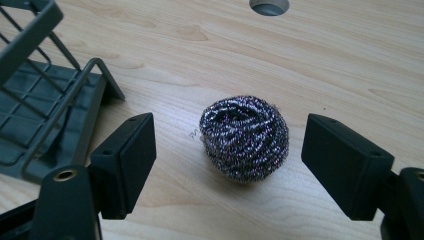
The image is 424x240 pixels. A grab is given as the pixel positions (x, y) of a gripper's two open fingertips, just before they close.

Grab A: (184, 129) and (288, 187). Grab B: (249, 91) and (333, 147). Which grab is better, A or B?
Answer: A

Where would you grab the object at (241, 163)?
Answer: [[187, 127], [299, 159]]

